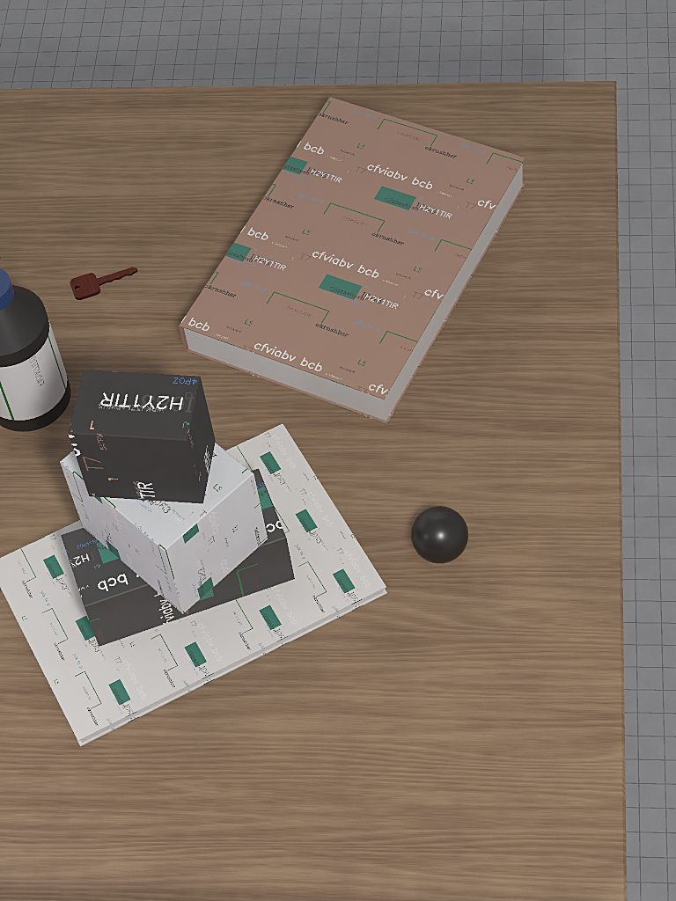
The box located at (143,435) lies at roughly 4.2 ft from the camera.
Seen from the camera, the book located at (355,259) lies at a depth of 5.2 ft.
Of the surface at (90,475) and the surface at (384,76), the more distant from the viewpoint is the surface at (384,76).
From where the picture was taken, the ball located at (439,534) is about 4.7 ft away.
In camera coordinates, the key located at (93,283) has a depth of 5.4 ft.
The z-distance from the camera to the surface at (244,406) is 5.1 ft.
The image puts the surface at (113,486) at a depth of 4.4 ft.
